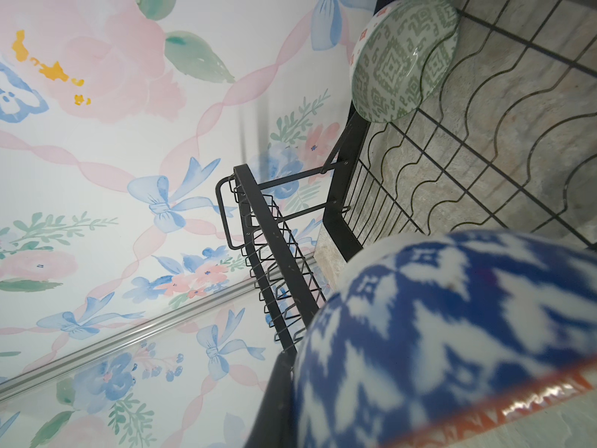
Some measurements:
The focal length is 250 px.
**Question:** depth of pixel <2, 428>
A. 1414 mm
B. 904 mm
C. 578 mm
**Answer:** C

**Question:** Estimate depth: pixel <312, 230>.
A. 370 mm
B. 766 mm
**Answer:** B

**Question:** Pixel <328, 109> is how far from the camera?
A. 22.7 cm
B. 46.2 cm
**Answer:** B

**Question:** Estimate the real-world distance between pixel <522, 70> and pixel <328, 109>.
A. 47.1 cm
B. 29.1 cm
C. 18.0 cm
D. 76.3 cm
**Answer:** B

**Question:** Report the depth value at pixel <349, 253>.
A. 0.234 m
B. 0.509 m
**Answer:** B

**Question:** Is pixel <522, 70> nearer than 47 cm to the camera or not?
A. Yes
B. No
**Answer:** A

